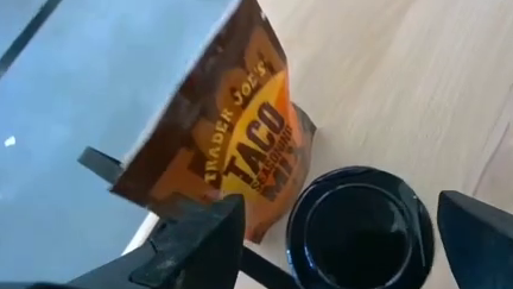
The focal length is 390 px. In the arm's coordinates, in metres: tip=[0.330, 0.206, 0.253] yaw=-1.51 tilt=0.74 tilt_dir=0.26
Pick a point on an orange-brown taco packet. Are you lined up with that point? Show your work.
Orange-brown taco packet: pixel (216, 132)
Where the gripper would land if lowered vertically: (339, 212)
Offset right in the image ≈ -0.043 m
Offset up in the image ≈ 0.031 m
Image right, in the arm's axes = (cos(yaw), sin(yaw)) = (cos(-1.51), sin(-1.51)) = (0.061, -0.998)
Image up, in the arm's axes = (-sin(yaw), cos(yaw)) = (0.998, 0.061)
Move = offset right × image right + offset up × image up = -0.043 × (0.061, -0.998) + 0.031 × (0.998, 0.061) = (0.028, 0.045) m
New position = tip + move = (0.330, 0.206) + (0.028, 0.045) = (0.358, 0.251) m
Distance to move = √(0.028² + 0.045²) = 0.053 m
Lined up (within 0.02 m)? 0.053 ≥ 0.02, so no
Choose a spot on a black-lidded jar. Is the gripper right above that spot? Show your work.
Black-lidded jar: pixel (359, 251)
Where the gripper would land if lowered vertically: (339, 212)
Offset right in the image ≈ 0.005 m
Offset up in the image ≈ -0.011 m
Image right, in the arm's axes = (cos(yaw), sin(yaw)) = (cos(-1.51), sin(-1.51)) = (0.061, -0.998)
Image up, in the arm's axes = (-sin(yaw), cos(yaw)) = (0.998, 0.061)
Move = offset right × image right + offset up × image up = 0.005 × (0.061, -0.998) + (-0.011) × (0.998, 0.061) = (-0.011, -0.006) m
New position = tip + move = (0.330, 0.206) + (-0.011, -0.006) = (0.319, 0.200) m
Distance to move = √((-0.011)² + (-0.006)²) = 0.013 m
Lined up (within 0.02 m)? 0.013 < 0.02, so yes
